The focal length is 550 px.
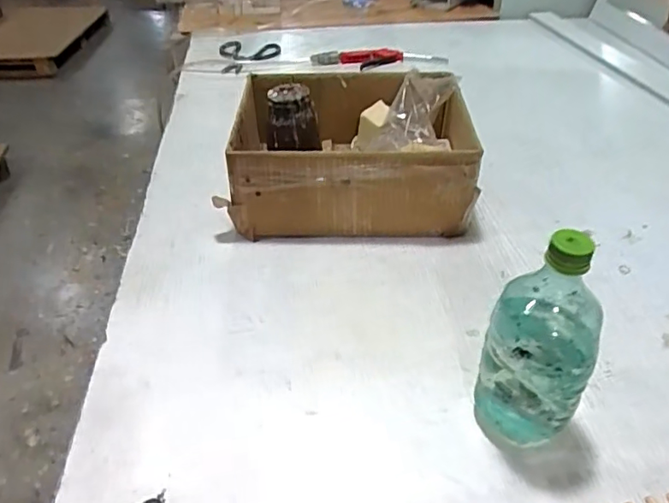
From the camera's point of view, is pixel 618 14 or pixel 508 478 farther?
pixel 618 14

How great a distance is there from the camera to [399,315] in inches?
25.10

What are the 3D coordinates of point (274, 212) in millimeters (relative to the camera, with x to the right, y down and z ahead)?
(-79, -51, 729)

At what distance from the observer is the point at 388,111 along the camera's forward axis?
2.871 feet

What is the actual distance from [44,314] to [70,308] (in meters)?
0.081

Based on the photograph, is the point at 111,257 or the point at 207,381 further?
the point at 111,257

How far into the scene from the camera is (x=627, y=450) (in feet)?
1.656

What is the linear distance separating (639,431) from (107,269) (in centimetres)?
191.1

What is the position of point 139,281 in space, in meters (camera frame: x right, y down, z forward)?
(-0.244, 0.038, 0.690)

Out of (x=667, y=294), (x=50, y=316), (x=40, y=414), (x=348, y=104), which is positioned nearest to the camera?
(x=667, y=294)

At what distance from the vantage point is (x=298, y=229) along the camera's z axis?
0.748 meters

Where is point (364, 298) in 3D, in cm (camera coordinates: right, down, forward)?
(3.5, 5.6, 65.8)

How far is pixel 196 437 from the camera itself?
516 millimetres

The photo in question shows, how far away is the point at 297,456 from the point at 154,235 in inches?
15.58

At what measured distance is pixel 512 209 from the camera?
80.1 cm

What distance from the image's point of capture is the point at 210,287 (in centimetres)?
67.8

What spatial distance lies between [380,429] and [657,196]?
0.594 m

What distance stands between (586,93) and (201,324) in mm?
950

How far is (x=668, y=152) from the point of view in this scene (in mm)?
953

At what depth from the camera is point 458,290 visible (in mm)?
672

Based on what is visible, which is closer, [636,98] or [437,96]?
[437,96]

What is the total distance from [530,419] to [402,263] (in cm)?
27.6

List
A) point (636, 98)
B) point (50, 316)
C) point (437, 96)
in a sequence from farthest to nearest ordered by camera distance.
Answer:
point (50, 316) > point (636, 98) > point (437, 96)
